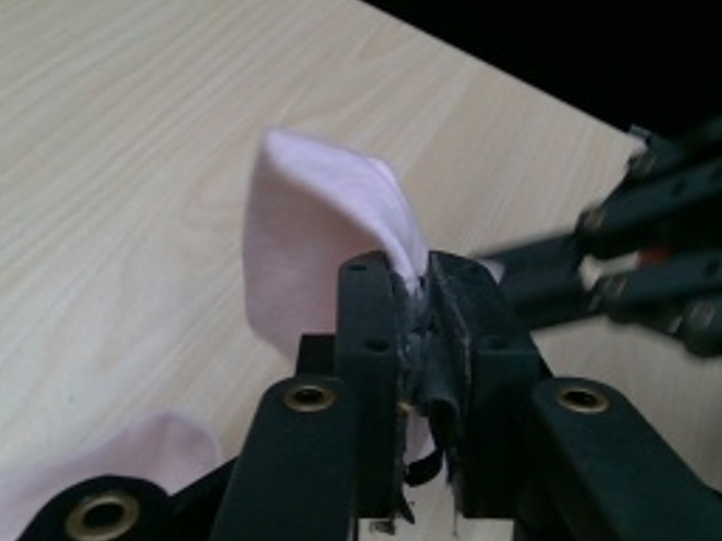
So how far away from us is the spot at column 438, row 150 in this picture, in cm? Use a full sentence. The spot at column 438, row 150 has a depth from the camera of 34.9 cm.
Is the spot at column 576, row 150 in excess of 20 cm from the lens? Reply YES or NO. YES
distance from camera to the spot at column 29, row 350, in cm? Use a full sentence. The estimated depth of the spot at column 29, row 350 from the camera is 22.6 cm.
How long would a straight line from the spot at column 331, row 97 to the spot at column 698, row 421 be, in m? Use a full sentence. The vector from the spot at column 331, row 97 to the spot at column 698, row 421 has a length of 0.252 m.
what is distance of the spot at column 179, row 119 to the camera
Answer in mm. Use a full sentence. The spot at column 179, row 119 is at a depth of 315 mm.
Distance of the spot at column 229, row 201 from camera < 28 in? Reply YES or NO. YES
